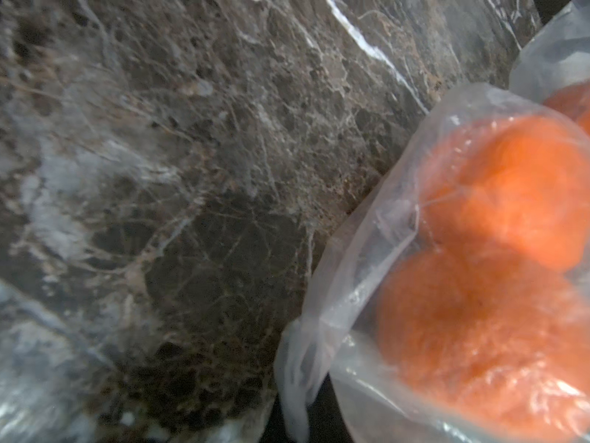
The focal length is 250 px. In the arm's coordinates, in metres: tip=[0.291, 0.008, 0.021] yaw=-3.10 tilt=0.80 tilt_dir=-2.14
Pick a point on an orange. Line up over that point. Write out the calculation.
Orange: pixel (485, 336)
Spot straight below the gripper: (289, 348)
Gap right in the picture: about 0.041 m
Gap up in the picture: about 0.011 m
Picture right, in the arm's axes = (cos(yaw), sin(yaw)) = (cos(-3.10), sin(-3.10)) = (-0.999, -0.042)
Picture up, in the arm's axes = (-sin(yaw), cos(yaw)) = (0.042, -0.999)
Move = gap right * picture right + gap up * picture up = 0.041 * (-0.999, -0.042) + 0.011 * (0.042, -0.999) = (-0.040, -0.013) m
New position = tip + move = (0.291, 0.008) + (-0.040, -0.013) = (0.251, -0.005) m
Distance to move = sqrt((-0.040)^2 + (-0.013)^2) = 0.042 m
Lined up to begin with (within 0.02 m)? 0.042 >= 0.02, so no
